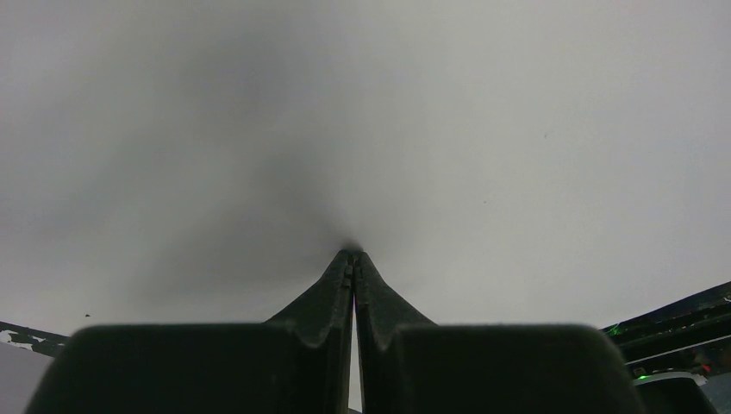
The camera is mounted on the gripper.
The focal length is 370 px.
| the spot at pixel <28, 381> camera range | 20.4 cm |
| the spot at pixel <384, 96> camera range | 10.3 cm |
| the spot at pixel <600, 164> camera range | 12.8 cm |
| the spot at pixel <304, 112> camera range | 10.5 cm |
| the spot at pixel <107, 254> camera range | 13.8 cm |
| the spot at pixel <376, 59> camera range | 9.6 cm |
